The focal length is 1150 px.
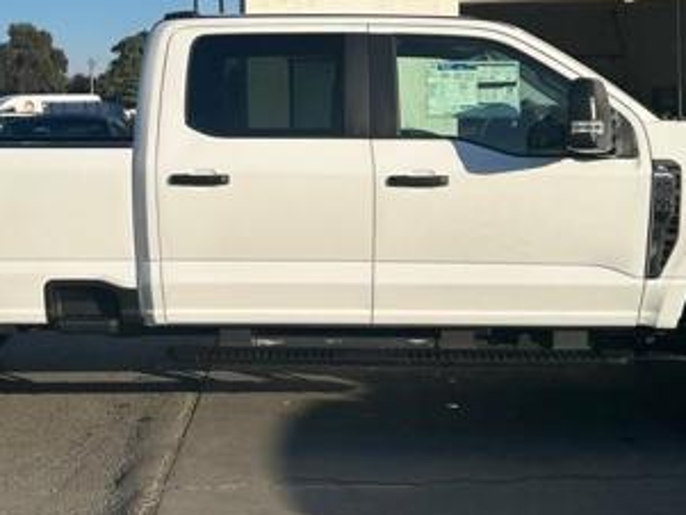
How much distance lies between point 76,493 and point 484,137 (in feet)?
8.72

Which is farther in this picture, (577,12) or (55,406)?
(577,12)

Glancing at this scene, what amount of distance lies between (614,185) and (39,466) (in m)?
3.23

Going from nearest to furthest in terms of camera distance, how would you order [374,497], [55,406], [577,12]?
[374,497] < [55,406] < [577,12]

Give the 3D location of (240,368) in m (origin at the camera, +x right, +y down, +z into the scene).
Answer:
(-0.69, 0.74, 7.74)

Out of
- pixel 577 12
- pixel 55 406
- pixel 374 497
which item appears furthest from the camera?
pixel 577 12

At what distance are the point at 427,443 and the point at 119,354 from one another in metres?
3.02

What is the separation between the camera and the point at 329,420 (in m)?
6.58

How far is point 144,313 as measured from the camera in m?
6.00

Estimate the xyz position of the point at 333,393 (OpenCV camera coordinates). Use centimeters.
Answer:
(-6, 84, 719)

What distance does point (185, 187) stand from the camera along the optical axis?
5810 millimetres

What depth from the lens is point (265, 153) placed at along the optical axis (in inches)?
230

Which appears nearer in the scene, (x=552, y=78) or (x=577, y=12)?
(x=552, y=78)

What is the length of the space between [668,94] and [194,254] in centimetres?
1343

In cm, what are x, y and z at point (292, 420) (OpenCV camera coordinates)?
(-29, 93, 660)

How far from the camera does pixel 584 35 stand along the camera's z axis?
1780 centimetres

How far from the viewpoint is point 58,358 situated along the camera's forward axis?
821 centimetres

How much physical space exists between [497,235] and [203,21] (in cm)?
190

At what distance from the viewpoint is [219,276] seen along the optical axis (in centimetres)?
594

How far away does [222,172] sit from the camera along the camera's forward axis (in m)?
5.81

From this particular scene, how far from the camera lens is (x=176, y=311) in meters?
6.01

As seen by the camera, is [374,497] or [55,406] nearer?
[374,497]

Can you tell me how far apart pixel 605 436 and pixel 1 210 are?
3.44m
